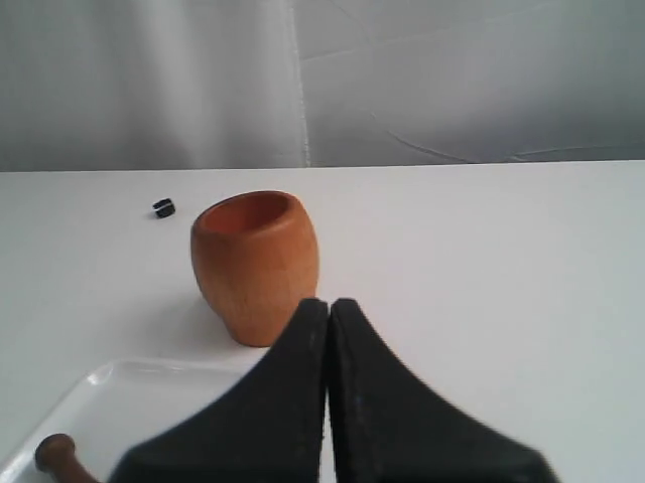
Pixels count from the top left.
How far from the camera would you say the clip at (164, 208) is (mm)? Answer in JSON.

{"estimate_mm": 688}

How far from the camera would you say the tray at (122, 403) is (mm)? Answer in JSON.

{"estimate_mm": 393}

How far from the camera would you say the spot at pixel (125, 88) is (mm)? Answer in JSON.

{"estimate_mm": 902}

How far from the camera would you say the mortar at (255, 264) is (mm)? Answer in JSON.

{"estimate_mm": 379}

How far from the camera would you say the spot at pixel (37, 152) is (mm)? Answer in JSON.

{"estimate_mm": 1059}

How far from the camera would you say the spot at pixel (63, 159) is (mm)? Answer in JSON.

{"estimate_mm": 1044}

